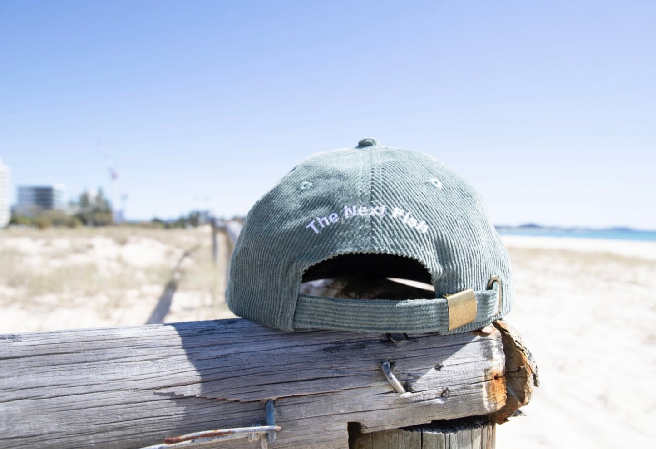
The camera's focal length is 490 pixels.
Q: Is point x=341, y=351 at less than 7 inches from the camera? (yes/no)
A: no
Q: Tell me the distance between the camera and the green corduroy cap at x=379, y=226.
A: around 12.0 inches
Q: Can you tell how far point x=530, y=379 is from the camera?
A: around 13.1 inches
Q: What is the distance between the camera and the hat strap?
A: around 11.9 inches
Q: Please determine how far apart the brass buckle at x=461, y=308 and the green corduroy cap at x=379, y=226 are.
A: around 2.9 inches
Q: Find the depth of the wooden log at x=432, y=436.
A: around 12.1 inches
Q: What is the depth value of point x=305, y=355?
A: around 12.1 inches
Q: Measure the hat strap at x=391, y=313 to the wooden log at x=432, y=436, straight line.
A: around 3.2 inches
